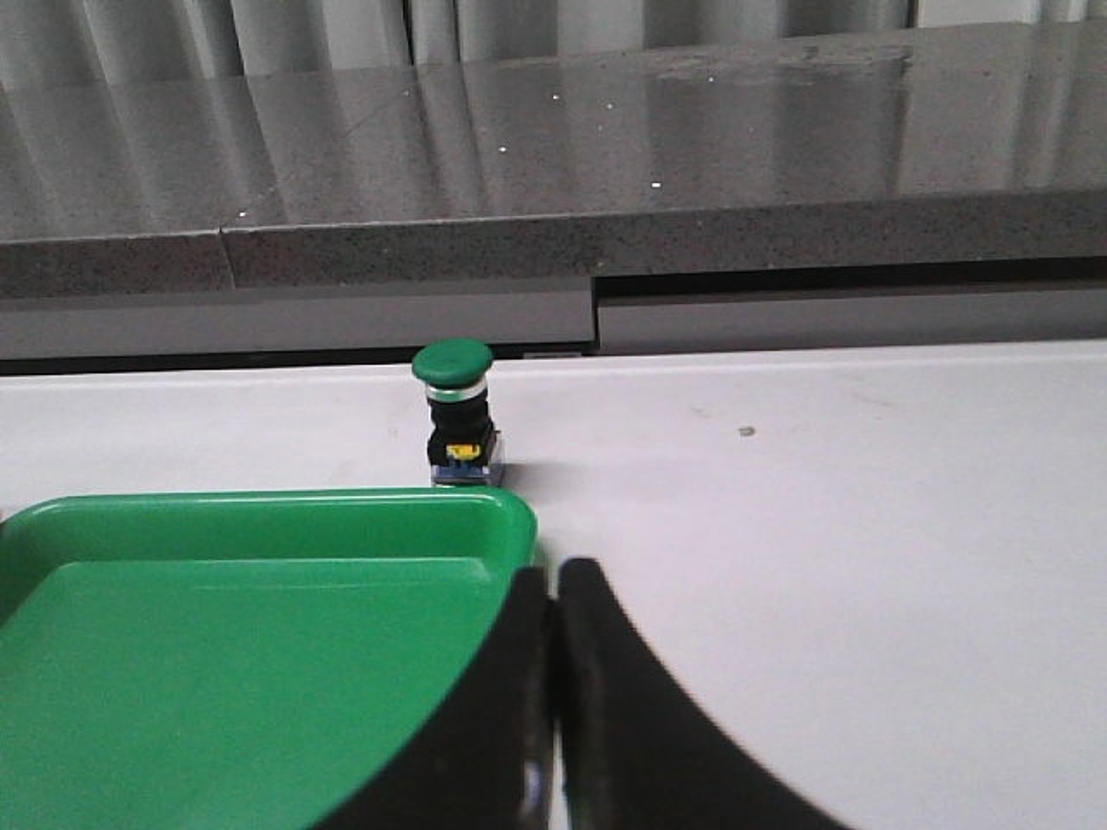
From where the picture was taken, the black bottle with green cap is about 40.6 centimetres away.
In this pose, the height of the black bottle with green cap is 7.8 centimetres.
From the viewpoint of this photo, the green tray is 34.9 centimetres away.
